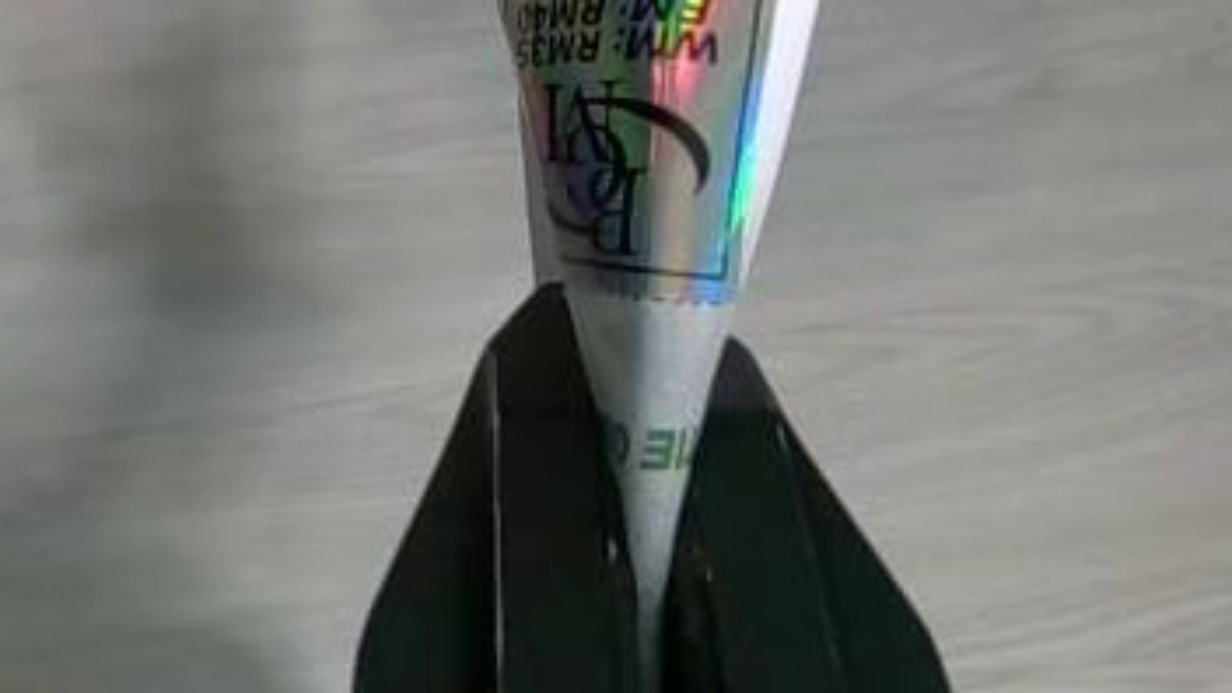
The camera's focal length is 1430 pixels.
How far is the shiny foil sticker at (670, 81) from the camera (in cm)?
7.6
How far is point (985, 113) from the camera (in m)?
0.79
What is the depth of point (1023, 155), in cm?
78.2
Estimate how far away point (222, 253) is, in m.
0.73
